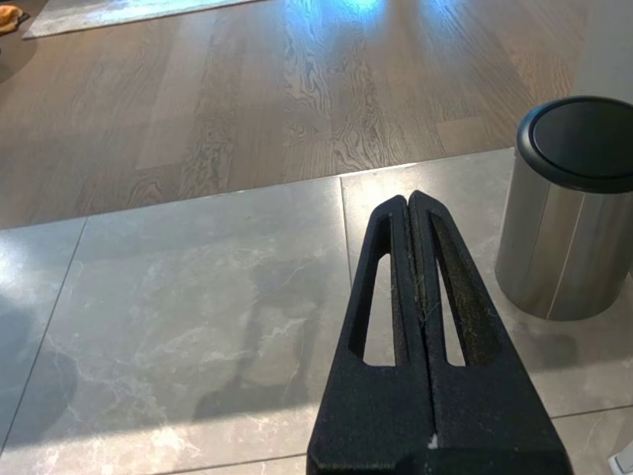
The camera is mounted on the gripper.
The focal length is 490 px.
[INFO] the steel bin z-depth (cm): 59.4
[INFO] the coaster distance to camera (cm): not visible
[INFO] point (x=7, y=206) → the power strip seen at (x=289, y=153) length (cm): not visible
